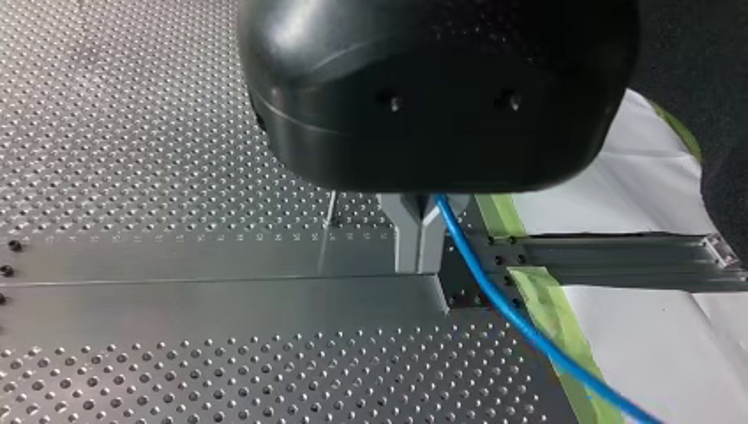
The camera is 451 millimetres above the table.
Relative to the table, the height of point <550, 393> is 0 millimetres.
